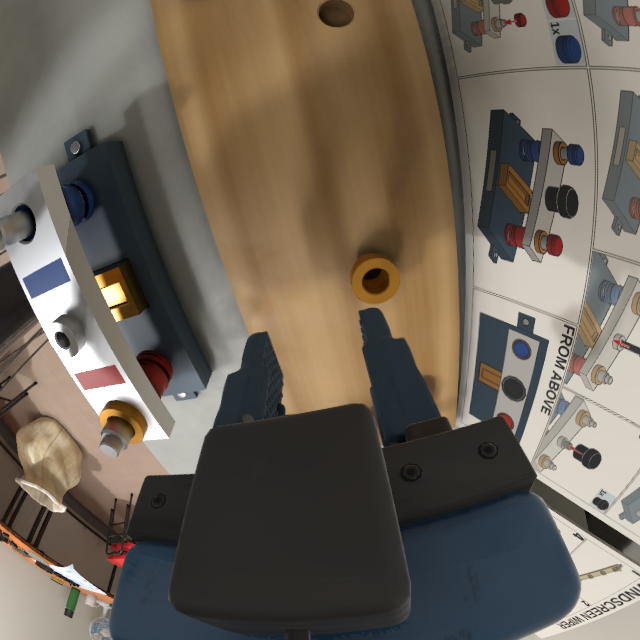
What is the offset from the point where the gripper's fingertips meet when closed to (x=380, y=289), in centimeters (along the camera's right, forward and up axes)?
(3.8, 4.2, 3.1)

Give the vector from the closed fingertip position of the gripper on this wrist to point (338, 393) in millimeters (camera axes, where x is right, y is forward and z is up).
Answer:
(16, 107, -49)

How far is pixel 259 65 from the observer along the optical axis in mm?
148

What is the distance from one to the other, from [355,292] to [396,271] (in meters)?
0.028

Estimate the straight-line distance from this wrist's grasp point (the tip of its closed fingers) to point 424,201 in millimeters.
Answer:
115

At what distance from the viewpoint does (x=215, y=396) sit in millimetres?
286

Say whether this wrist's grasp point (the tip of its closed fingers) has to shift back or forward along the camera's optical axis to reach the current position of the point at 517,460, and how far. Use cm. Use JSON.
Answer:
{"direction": "back", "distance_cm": 10.2}

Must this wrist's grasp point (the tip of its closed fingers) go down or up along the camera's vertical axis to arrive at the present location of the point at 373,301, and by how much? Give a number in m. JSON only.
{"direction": "up", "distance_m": 0.023}

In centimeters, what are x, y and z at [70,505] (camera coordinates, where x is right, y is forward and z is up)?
(-206.1, 184.3, -153.2)

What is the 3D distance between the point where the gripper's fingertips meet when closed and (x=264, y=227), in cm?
8.7

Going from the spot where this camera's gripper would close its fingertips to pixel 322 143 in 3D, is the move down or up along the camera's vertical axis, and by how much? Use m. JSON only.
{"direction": "up", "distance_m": 0.116}

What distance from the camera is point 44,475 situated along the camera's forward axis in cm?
124.0

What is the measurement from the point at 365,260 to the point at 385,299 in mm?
28

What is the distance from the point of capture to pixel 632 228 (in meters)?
0.110

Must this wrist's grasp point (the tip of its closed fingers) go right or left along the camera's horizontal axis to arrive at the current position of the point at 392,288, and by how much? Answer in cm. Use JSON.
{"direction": "right", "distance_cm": 4.4}

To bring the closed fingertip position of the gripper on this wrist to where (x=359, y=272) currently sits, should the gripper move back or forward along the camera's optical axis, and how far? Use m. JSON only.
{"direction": "forward", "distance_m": 0.031}

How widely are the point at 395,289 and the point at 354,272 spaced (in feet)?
0.092

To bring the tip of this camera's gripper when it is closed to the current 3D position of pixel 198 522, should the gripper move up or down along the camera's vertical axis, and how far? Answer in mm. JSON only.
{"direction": "down", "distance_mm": 17}

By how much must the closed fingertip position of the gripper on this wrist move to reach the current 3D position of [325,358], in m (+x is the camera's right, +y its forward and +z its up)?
(0.005, 0.089, -0.017)

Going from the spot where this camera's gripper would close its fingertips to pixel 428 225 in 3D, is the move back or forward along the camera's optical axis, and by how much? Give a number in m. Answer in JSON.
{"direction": "forward", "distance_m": 0.042}
